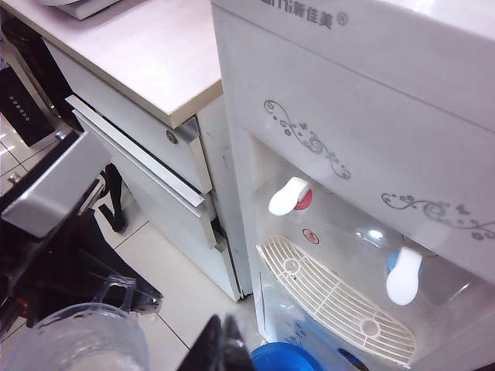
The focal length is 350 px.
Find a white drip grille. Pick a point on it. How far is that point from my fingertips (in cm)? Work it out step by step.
Where the fingertips would meet: at (218, 321), depth: about 9.6 cm
White drip grille: at (332, 297), depth: about 45.4 cm
Ahead = object depth - fingertip depth = 45.4 - 9.6 = 35.8 cm
Right of the fingertips: about 11.3 cm
Down from the fingertips: about 10.8 cm
Distance = sqrt(ahead^2 + right^2 + down^2) = sqrt(35.8^2 + 11.3^2 + 10.8^2) = 39.1 cm
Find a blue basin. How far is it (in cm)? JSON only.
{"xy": [285, 359], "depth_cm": 79.6}
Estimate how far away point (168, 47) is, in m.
0.505
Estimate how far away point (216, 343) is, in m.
0.088
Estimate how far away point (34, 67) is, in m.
1.367
